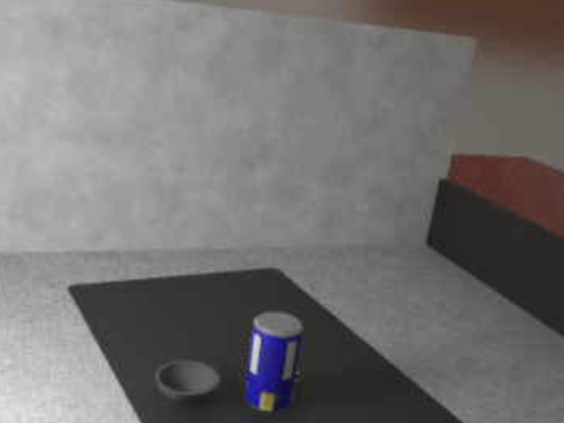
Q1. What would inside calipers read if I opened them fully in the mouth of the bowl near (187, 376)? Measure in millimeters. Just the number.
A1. 77

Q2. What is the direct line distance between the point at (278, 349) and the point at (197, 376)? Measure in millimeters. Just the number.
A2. 139

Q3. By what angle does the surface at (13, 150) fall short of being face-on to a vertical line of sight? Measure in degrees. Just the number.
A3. 90

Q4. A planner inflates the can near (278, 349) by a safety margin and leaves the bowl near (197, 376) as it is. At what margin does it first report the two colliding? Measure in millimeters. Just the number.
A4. 37

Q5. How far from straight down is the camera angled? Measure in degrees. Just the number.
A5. 73

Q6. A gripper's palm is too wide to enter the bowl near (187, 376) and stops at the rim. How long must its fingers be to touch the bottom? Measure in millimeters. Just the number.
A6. 30

